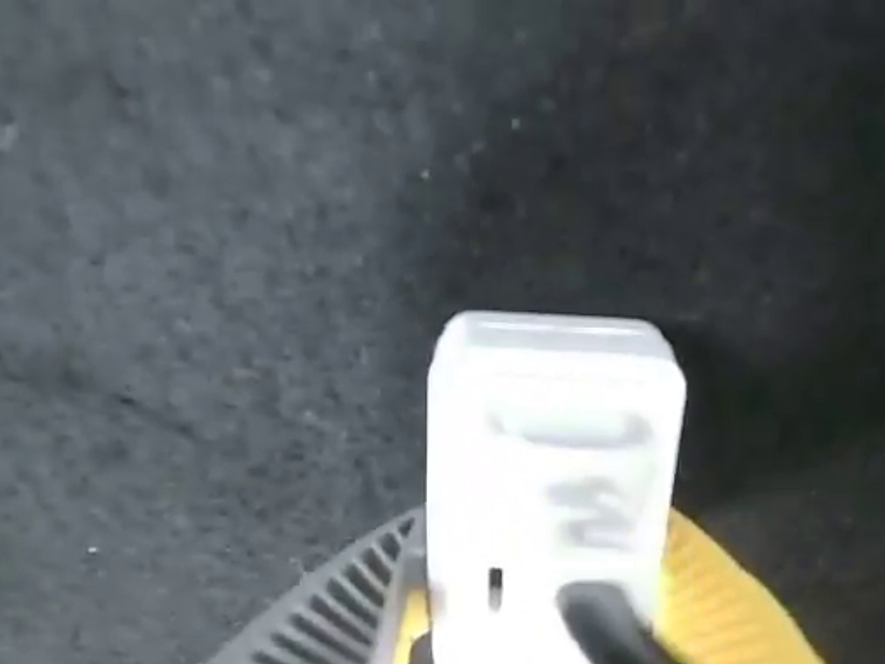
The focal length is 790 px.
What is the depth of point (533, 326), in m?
0.10
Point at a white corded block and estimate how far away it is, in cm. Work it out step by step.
Location: (551, 410)
Opposite edges: (427, 505), (666, 517)
Size in the image = sqrt((666 - 427)^2 + (517 - 505)^2) = 239 px
Real size ≈ 3.0 cm
Distance from the camera = focal length * real size / size in the image = 790 * 3.0 / 239 = 9.9 cm
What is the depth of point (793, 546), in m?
0.13
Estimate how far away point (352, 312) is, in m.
0.10
